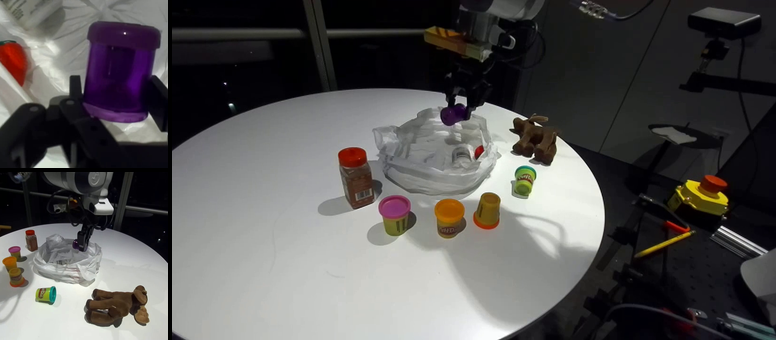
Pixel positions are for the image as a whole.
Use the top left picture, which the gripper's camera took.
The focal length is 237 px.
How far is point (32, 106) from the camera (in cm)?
11.8
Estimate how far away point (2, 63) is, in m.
0.216
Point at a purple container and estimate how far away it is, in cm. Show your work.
Pixel: (119, 69)
Opposite edges: (117, 122), (125, 23)
Size in pixels = √((125 − 117)² + (122 − 23)²) = 99 px
Real size ≈ 5.8 cm
Depth = focal length × real size / size in pixels = 237 × 5.8 / 99 = 13.9 cm
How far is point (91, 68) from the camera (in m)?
0.148
